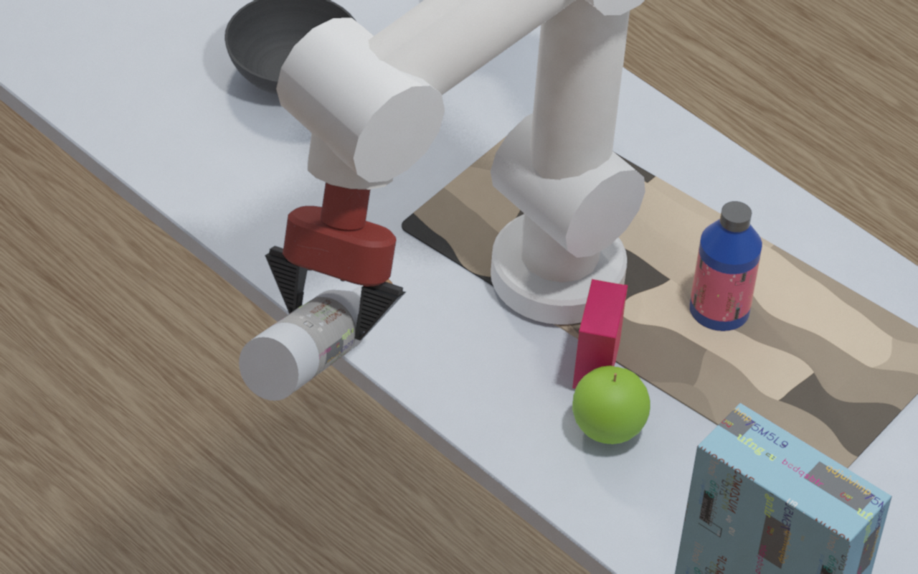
what is the distance from camera to pixel (517, 49) minus the distance to the box at (599, 328) Around 0.40 meters
If I'm looking through this camera, how far away is pixel (850, 440)? Around 2.53 meters
If I drew a straight line from the bottle at (301, 344) to the box at (599, 328), how long would it be? Around 0.32 meters
Please report the distance between the lens and the bottle at (301, 344). Around 2.34 meters
Depth reading at pixel (265, 38)? Around 2.87 meters
